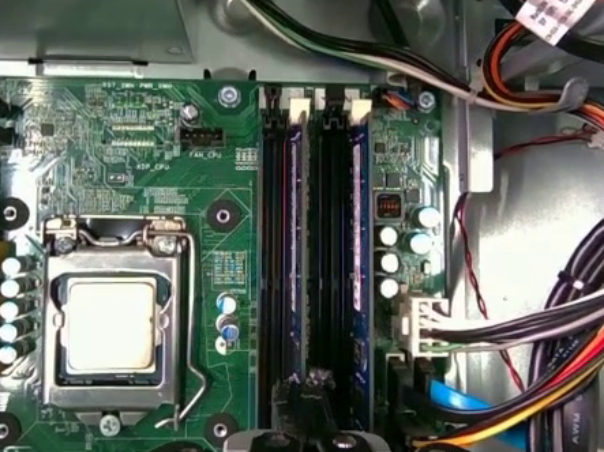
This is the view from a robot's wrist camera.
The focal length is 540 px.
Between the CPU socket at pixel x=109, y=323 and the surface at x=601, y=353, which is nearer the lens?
The surface at x=601, y=353.
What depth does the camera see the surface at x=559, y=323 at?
Approximately 0.15m.
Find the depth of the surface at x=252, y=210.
Approximately 0.19m.
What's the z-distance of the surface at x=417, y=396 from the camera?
Approximately 0.17m.
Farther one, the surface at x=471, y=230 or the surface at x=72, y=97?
The surface at x=471, y=230.
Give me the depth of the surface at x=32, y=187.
Approximately 0.19m.
